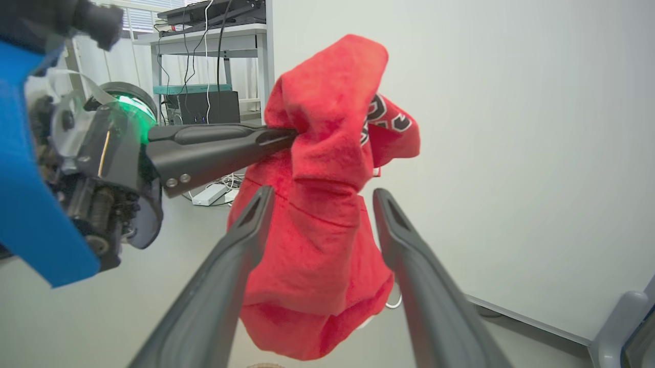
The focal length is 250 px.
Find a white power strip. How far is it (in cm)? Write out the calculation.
Location: (215, 192)
Edges: (196, 204), (225, 185)
Size in pixels = √((225 - 196)² + (204 - 185)²) = 35 px
Real size ≈ 18.5 cm
Depth = focal length × real size / size in pixels = 250 × 18.5 / 35 = 132.1 cm
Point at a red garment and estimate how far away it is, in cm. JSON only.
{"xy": [321, 277], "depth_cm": 11.6}
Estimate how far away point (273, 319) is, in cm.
15.3
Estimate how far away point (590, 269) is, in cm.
50.4
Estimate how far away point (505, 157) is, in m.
0.532
